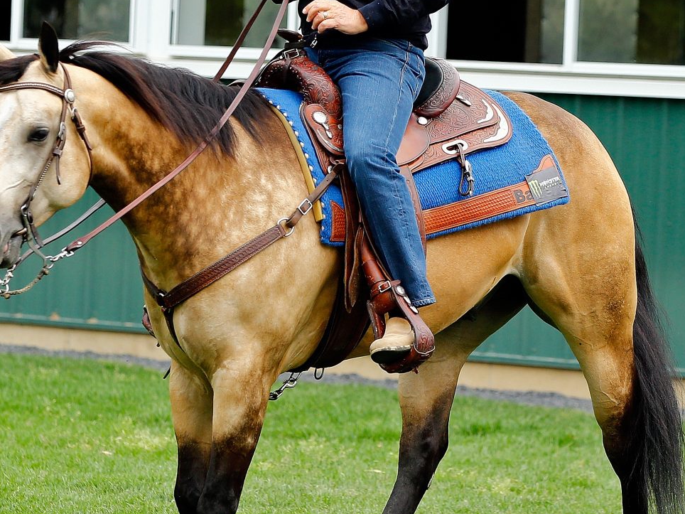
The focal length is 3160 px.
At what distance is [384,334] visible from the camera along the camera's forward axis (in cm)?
1075

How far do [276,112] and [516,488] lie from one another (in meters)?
5.45

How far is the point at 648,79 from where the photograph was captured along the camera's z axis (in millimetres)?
21070

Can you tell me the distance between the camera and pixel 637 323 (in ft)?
41.4

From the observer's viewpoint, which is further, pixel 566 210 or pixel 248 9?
pixel 248 9

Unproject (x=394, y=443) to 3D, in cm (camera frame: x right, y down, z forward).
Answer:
(30, 107, 1823)

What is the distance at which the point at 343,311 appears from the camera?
1116cm

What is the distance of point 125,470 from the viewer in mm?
15994

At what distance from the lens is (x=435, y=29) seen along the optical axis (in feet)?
71.3

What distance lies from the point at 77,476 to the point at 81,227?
23.8 ft

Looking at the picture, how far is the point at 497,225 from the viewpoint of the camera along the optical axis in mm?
11802

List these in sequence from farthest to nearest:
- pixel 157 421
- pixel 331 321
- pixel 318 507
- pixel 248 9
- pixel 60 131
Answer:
pixel 248 9
pixel 157 421
pixel 318 507
pixel 331 321
pixel 60 131

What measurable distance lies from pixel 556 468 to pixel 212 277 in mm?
7232

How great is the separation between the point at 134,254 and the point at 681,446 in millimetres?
10519

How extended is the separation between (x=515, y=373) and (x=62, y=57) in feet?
38.6

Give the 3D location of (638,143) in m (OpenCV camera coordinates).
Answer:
(1.96, -0.75, 21.04)

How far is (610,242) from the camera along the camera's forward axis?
12305mm

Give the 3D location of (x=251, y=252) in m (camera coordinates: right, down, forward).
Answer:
(-0.30, -0.02, 10.37)

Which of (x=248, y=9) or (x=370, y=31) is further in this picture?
(x=248, y=9)

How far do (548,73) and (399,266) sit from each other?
427 inches

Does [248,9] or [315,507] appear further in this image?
[248,9]

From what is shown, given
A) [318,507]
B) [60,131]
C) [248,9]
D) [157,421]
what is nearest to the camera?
[60,131]

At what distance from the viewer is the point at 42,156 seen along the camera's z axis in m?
9.47
